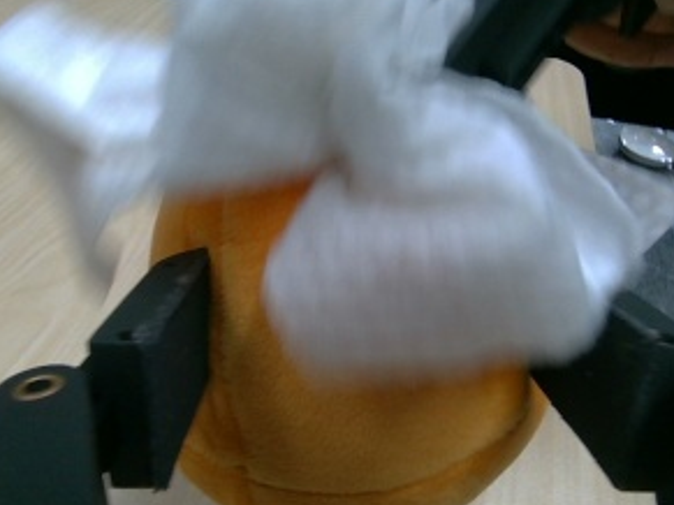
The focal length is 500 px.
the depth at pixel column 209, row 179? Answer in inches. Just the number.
2.8
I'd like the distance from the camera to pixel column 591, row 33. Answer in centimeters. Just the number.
14.9
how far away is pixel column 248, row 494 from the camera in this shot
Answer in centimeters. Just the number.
8.6
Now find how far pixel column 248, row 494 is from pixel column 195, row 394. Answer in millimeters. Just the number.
21
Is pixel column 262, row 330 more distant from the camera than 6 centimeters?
yes
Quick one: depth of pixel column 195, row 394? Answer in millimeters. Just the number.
79
